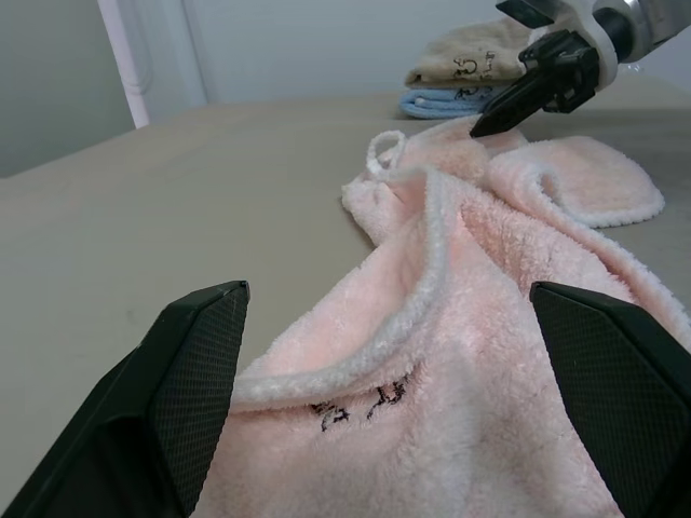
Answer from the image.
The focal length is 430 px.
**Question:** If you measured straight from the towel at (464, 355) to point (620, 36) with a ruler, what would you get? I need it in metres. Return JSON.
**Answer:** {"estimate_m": 0.307}

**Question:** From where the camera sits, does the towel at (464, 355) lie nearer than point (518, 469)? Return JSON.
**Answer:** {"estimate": false}

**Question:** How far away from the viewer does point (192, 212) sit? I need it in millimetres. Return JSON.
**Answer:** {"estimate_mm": 324}

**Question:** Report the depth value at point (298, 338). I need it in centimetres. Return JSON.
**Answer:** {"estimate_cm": 15.2}

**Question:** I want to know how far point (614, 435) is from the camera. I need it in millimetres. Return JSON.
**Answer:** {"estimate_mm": 72}

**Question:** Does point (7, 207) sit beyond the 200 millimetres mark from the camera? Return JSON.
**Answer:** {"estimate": true}

